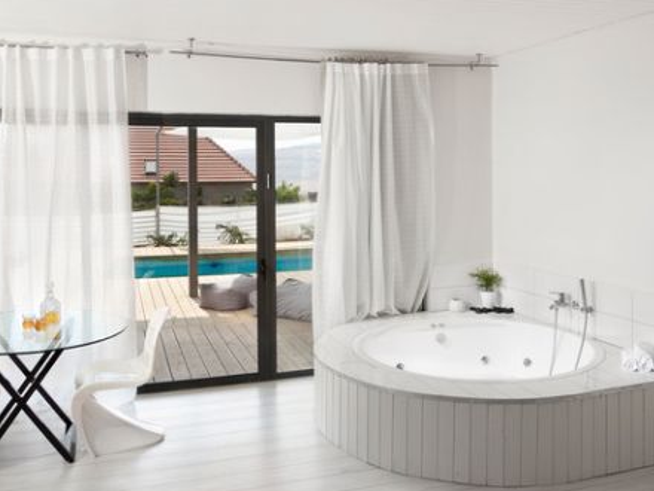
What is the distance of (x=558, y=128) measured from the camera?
4.82 m

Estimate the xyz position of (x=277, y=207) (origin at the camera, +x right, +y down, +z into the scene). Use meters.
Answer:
(-0.36, -0.28, 5.19)

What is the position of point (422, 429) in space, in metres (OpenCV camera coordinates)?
(0.48, 0.91, 3.55)

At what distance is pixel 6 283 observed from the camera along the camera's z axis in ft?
14.4

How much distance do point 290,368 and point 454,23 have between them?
8.84 feet

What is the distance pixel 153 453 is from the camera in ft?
12.8

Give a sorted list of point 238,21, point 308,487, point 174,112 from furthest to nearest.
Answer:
point 174,112 > point 238,21 > point 308,487

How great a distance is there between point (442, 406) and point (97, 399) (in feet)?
6.95

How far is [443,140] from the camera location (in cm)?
546

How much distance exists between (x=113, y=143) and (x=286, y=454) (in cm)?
223

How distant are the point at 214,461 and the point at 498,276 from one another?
2782 millimetres

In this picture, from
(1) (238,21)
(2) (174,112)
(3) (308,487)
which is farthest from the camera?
(2) (174,112)

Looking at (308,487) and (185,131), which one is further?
(185,131)

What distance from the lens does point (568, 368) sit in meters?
4.56

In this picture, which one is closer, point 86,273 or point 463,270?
point 86,273

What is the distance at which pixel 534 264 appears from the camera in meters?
5.18

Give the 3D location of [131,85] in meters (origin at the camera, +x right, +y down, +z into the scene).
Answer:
(-1.28, -1.05, 4.65)

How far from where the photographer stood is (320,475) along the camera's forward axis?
359 centimetres

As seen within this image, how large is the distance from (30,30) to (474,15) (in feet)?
8.71

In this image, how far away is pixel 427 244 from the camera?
17.6ft

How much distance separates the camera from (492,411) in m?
3.45

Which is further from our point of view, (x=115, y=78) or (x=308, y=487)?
(x=115, y=78)

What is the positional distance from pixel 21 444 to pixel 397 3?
3.19 metres
